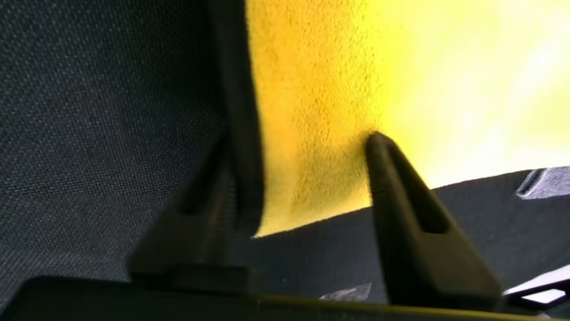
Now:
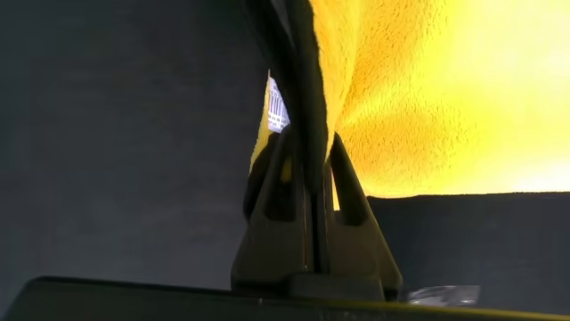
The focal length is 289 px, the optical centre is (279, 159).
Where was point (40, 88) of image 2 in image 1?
out of view
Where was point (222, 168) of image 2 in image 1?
[46, 213]
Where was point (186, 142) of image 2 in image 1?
out of view
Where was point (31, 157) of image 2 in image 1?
out of view
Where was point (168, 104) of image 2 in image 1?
out of view
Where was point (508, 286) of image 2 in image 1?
hidden
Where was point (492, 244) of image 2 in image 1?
hidden
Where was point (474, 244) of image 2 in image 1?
[369, 251]
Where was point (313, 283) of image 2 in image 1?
on the gripper
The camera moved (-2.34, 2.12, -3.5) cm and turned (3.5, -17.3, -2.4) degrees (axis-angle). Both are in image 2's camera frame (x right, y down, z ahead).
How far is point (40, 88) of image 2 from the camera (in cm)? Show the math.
In image 1: out of view, so can't triangulate
Estimated depth ≈ 14.6 cm
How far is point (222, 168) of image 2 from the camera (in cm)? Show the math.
In image 1: (46, 213)
Lens distortion: small
Corrected for the turn = (46, 213) rotated by (-3.5, 17.3, 2.4) degrees = (161, 214)
Disparity in x = 161 − 222 = -61 px
Pixels from centre = 161 − 279 = -118 px
Depth = (focal length × move right − pixels from centre × move ahead) ÷ disparity = (289 × (-2.34) − (-118) × (-3.5)) ÷ (-61) = (-676.26 − 413) ÷ (-61) = -1089.26 ÷ (-61) = 17.9 cm
